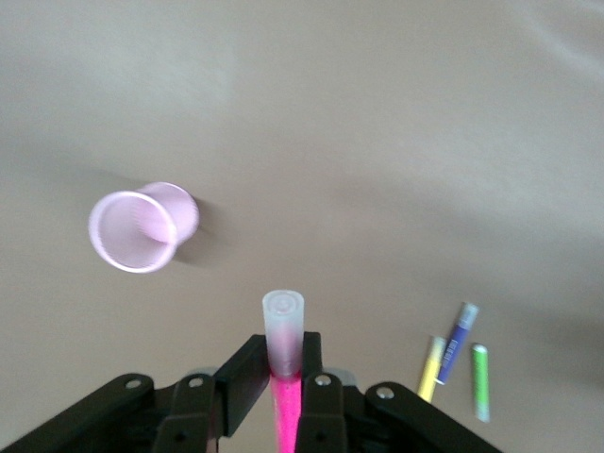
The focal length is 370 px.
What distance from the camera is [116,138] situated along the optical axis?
45.8cm

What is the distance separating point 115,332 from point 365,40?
519mm

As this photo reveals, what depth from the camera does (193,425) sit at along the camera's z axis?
0.298 ft

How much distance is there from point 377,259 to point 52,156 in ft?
1.456

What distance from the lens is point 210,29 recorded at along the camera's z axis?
0.427 meters

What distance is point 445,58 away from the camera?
1.436 ft

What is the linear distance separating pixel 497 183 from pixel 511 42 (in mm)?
169

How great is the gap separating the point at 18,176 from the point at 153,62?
23.2 cm

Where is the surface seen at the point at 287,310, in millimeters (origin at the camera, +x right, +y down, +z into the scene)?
(-6, 29, 133)

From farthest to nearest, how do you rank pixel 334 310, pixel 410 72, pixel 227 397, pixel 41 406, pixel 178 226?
pixel 41 406 > pixel 334 310 > pixel 410 72 > pixel 178 226 > pixel 227 397

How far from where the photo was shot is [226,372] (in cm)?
12.3

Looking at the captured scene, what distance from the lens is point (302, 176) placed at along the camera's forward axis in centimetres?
47.3

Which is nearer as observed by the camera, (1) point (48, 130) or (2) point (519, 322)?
(1) point (48, 130)

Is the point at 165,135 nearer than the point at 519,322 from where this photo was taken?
Yes

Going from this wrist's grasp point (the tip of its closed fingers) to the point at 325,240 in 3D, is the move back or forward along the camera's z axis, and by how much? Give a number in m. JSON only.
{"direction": "forward", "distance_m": 0.331}

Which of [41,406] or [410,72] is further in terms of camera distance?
[41,406]

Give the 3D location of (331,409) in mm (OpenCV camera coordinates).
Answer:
(8, 50, 102)

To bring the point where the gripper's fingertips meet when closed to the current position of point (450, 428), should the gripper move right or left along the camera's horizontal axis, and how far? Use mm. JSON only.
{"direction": "right", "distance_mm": 48}

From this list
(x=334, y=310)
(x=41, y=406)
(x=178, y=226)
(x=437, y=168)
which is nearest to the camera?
(x=178, y=226)

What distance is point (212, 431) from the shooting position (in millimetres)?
92

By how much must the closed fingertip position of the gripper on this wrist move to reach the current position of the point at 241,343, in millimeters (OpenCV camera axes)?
(-83, 104, 370)

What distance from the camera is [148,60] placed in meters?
0.435

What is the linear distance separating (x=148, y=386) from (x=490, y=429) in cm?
64.3

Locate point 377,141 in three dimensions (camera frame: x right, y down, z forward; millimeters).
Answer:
(92, -113, 462)

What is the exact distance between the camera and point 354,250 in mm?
500

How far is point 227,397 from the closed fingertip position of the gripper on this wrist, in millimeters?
55

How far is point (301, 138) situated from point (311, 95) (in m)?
0.052
